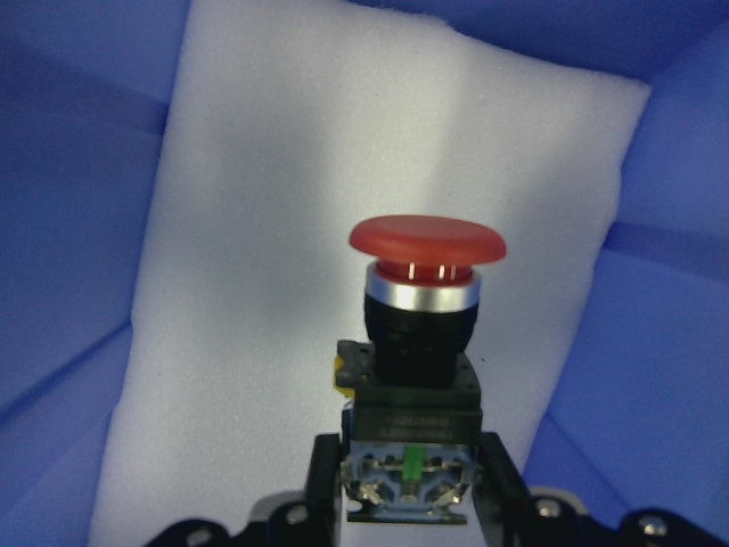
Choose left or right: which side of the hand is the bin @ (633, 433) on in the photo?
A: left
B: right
B
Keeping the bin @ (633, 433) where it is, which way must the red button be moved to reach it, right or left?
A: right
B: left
A
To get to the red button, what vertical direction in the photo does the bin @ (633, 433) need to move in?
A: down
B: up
B
